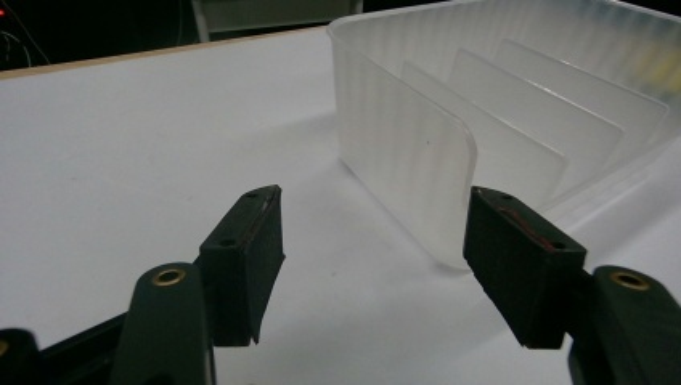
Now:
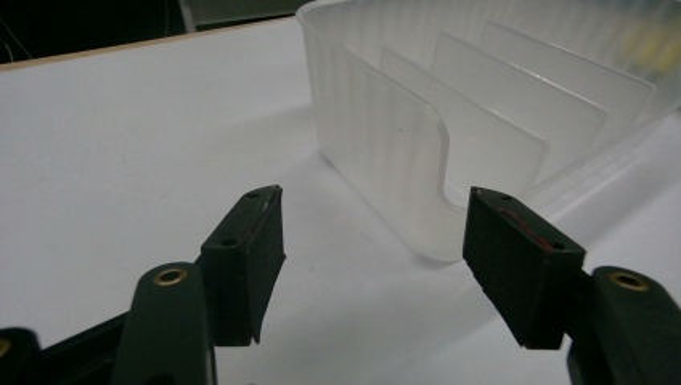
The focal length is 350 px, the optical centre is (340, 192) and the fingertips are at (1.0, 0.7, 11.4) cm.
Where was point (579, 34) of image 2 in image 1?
[591, 54]
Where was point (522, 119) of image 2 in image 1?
[539, 134]
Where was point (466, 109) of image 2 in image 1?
[485, 123]
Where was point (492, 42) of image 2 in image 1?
[507, 59]
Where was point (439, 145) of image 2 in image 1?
[467, 157]
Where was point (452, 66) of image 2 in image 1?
[469, 81]
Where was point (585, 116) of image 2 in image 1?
[601, 133]
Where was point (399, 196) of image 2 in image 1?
[421, 205]
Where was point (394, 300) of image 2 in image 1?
[413, 306]
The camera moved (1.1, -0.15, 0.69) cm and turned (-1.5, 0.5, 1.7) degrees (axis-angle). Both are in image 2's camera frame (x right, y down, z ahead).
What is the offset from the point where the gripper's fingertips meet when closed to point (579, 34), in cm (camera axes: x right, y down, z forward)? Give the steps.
Same point in image 1: (591, 54)
Lens distortion: small
Corrected for the turn = (591, 54) rotated by (1.5, -0.5, -1.7) degrees = (585, 37)
Disparity in x = 585 - 579 = 6 px, too small to triangulate
Depth by eye ≈ 26.7 cm
Right of the camera ≈ 18.4 cm
Down from the camera ≈ -12.3 cm
Offset = (right, down, depth) - fingertips = (18.4, -12.3, 26.7) - (1.0, 0.7, 11.4) = (17.4, -13.0, 15.3) cm
If I closed now, would that point be between the fingertips? no
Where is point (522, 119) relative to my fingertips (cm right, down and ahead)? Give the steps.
Same point in image 1: (539, 134)
Lens distortion: small
Corrected for the turn = (539, 134) rotated by (1.5, -0.5, -1.7) degrees = (534, 119)
Disparity in x = 534 - 522 = 12 px
Pixels from centre = 534 - 340 = 194 px
Depth = (focal length · move right - pixels from centre · move ahead) / disparity = (350 · 1.1 - 194 · 0.69) / 12 = (385 - 133.86) / 12 = 251.14 / 12 = 20.9 cm
Right of the camera = (x - centre x) · depth / focal length = (522 - 340) · 20.9 / 350 = 10.9 cm
Down from the camera = (y - centre y) · depth / focal length = (119 - 192) · 20.9 / 350 = -4.4 cm
Offset = (right, down, depth) - fingertips = (10.9, -4.4, 20.9) - (1.0, 0.7, 11.4) = (9.9, -5.1, 9.5) cm
If I closed now, would that point be between the fingertips? no
